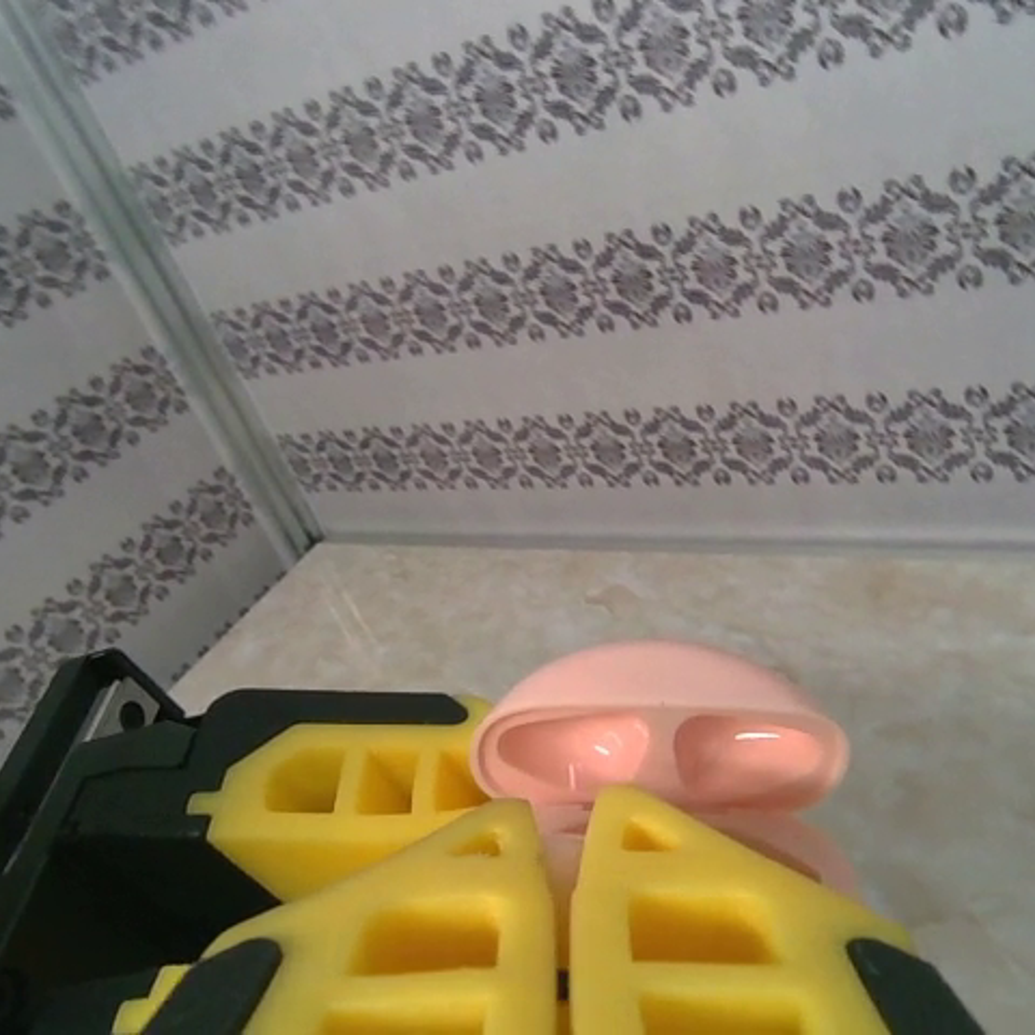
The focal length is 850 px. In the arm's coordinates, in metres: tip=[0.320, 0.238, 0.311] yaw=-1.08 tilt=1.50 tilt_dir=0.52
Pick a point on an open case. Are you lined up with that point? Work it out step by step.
Open case: at (658, 755)
Spot straight below the gripper: below the image
Gap right in the image ≈ 0.011 m
Gap up in the image ≈ 0.014 m
Image right, in the arm's axes = (cos(yaw), sin(yaw)) = (cos(-1.08), sin(-1.08)) = (0.471, -0.882)
Image up, in the arm's axes = (-sin(yaw), cos(yaw)) = (0.882, 0.471)
Move = gap right * image right + gap up * image up = 0.011 * (0.471, -0.882) + 0.014 * (0.882, 0.471) = (0.018, -0.003) m
New position = tip + move = (0.320, 0.238) + (0.018, -0.003) = (0.338, 0.235) m
Distance to move = sqrt(0.018^2 + (-0.003)^2) = 0.018 m
Lined up (within 0.02 m)? 0.018 < 0.02, so yes
